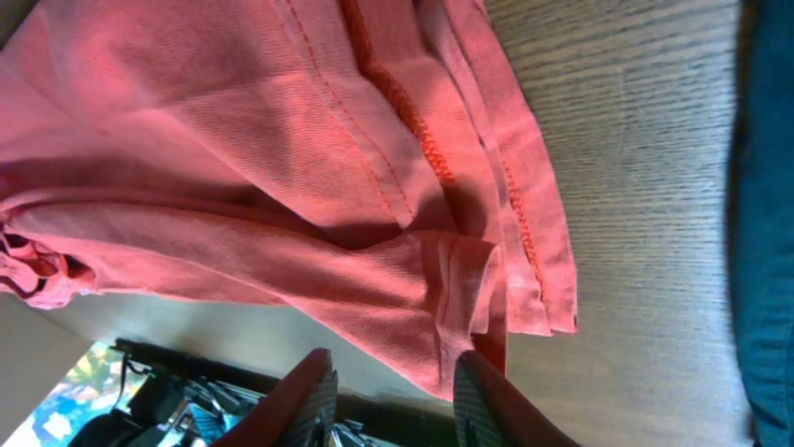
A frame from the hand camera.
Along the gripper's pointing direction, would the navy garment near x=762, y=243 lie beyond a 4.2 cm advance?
no
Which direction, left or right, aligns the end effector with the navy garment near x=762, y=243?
right
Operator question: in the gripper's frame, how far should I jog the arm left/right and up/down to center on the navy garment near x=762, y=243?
right by 9.3 cm / up by 2.4 cm
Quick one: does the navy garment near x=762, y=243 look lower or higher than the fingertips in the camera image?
higher
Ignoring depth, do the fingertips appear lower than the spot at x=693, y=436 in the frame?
no
